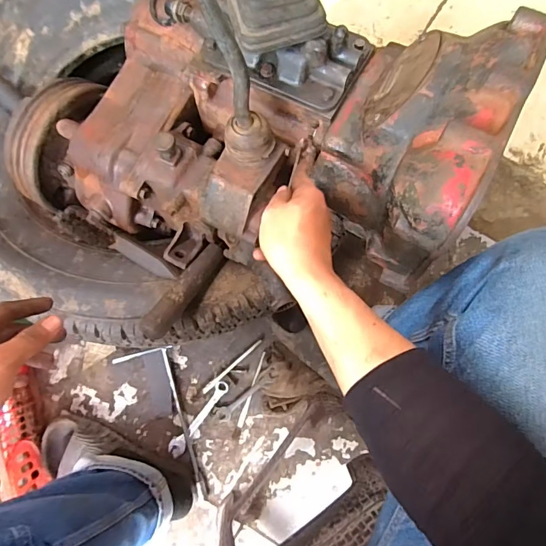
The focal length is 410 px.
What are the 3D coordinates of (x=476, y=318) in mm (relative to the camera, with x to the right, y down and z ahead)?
(177, 39, 354)

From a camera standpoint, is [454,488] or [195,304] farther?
[195,304]

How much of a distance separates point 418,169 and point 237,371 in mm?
539

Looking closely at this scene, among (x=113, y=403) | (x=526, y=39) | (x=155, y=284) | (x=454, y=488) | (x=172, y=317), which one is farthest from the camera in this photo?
(x=113, y=403)

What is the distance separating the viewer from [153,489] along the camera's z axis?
0.64m

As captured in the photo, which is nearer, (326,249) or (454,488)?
(454,488)

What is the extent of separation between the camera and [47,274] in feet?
2.09

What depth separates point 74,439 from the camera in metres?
0.73

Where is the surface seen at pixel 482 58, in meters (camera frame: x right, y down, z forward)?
(0.213, -0.219, 0.400)

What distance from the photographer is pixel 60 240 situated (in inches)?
26.70

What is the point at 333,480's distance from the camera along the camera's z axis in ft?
2.51

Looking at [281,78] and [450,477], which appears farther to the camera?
[281,78]

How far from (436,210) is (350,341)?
0.15 metres

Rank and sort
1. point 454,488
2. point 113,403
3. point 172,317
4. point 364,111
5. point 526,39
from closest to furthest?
1. point 454,488
2. point 526,39
3. point 364,111
4. point 172,317
5. point 113,403

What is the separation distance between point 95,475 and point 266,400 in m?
0.30

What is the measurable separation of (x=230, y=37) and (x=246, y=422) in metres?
0.65

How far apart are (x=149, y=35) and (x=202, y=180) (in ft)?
0.70

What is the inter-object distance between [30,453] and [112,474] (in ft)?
0.70

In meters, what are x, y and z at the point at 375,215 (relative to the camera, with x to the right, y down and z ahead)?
(0.128, -0.072, 0.505)

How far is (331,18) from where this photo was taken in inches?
33.91

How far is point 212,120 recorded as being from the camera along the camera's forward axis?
23.00 inches

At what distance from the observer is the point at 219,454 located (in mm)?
782

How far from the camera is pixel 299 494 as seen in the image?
0.77m
